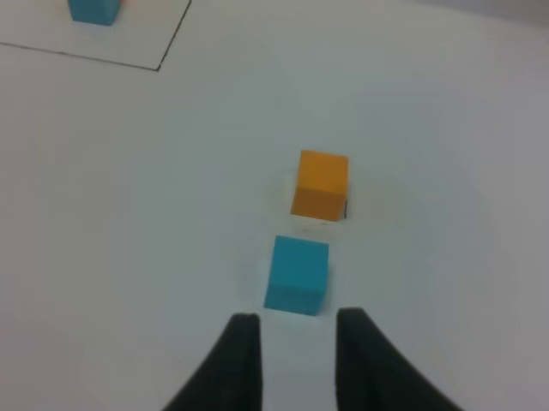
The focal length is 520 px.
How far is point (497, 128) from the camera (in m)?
0.530
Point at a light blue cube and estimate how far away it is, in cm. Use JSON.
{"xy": [298, 274], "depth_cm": 36.2}
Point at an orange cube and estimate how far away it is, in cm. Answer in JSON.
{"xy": [322, 183], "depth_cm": 41.1}
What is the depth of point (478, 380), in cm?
11.0
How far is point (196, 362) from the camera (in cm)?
35.0
